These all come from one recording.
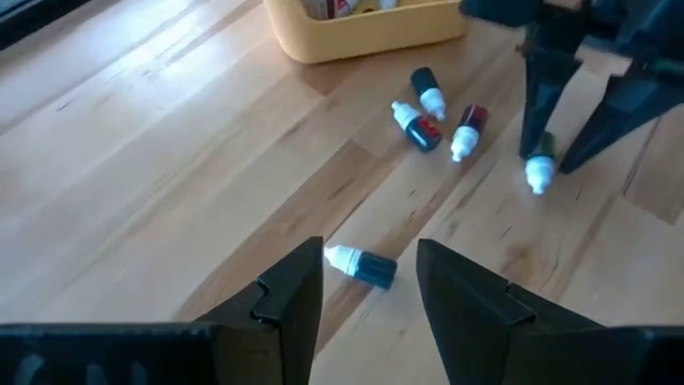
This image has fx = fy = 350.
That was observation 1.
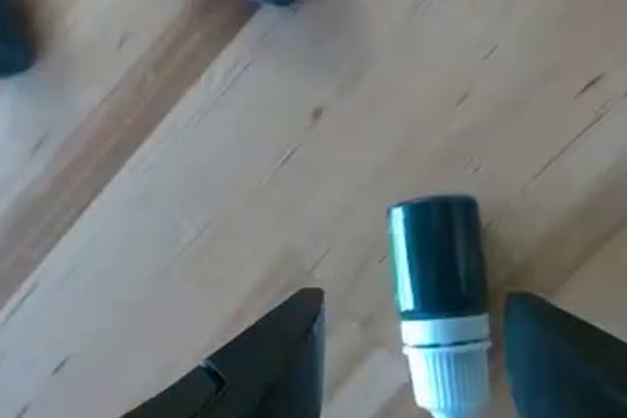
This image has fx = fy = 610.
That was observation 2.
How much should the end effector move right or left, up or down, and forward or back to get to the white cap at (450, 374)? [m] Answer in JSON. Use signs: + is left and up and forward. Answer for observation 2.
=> {"left_m": -0.006, "up_m": -0.013, "forward_m": 0.003}
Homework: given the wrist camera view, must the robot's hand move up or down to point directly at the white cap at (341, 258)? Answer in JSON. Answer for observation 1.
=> {"value": "down"}
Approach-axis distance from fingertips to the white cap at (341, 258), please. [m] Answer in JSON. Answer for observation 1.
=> {"value_m": 0.100}
